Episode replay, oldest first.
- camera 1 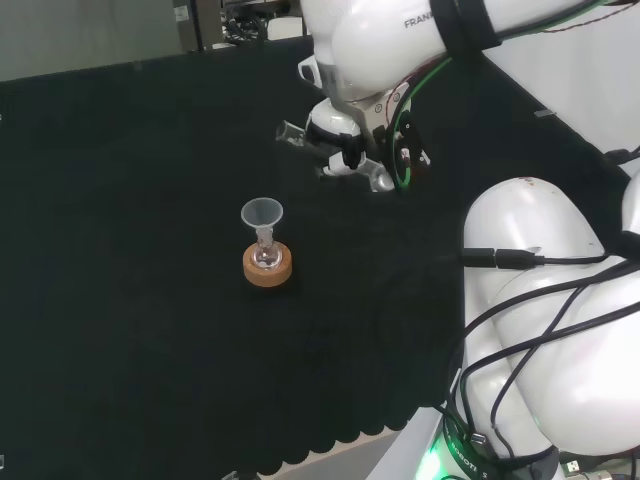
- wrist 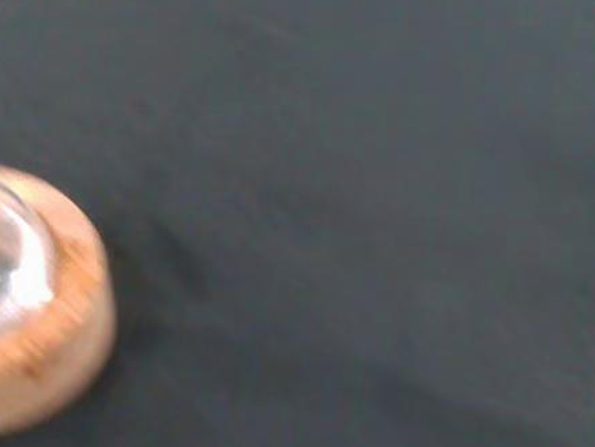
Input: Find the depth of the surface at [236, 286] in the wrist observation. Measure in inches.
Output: 12.0 in
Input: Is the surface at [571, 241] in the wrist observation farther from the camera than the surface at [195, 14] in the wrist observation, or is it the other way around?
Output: The surface at [195, 14] in the wrist observation
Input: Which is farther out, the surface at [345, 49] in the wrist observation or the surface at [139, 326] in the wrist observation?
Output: The surface at [345, 49] in the wrist observation
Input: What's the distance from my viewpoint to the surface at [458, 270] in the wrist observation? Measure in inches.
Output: 12.6 in
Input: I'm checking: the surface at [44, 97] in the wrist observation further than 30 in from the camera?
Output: No
